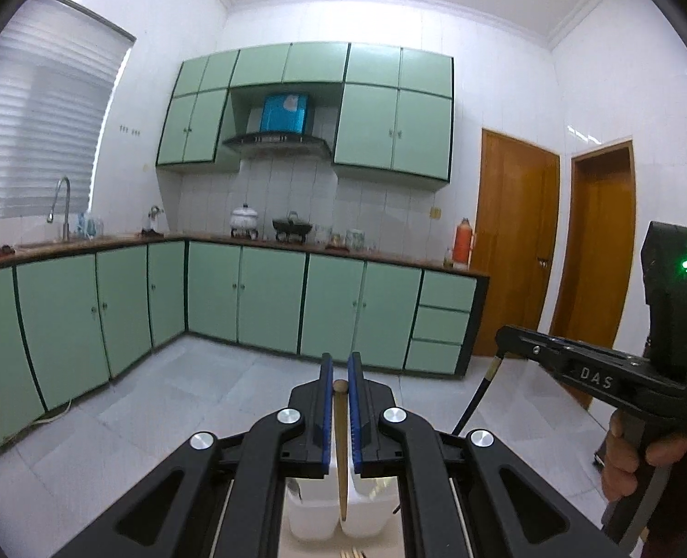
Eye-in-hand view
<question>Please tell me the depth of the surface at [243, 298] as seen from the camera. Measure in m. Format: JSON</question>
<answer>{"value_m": 1.84}</answer>
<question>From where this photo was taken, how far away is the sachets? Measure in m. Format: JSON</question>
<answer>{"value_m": null}</answer>
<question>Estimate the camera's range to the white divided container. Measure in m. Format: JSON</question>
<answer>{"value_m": 0.26}</answer>
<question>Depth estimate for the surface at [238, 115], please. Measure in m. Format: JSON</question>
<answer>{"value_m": 1.95}</answer>
